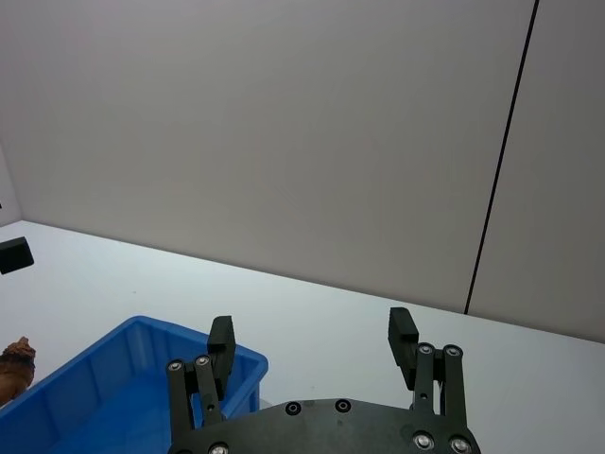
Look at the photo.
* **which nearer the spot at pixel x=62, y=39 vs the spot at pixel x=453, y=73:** the spot at pixel x=453, y=73
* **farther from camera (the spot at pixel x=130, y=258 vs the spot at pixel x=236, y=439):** the spot at pixel x=130, y=258
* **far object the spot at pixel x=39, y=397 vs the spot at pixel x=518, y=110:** the spot at pixel x=518, y=110
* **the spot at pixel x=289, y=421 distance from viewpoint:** 102 mm
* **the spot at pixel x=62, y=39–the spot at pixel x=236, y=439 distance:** 790 mm
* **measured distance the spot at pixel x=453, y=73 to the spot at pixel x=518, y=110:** 91 mm
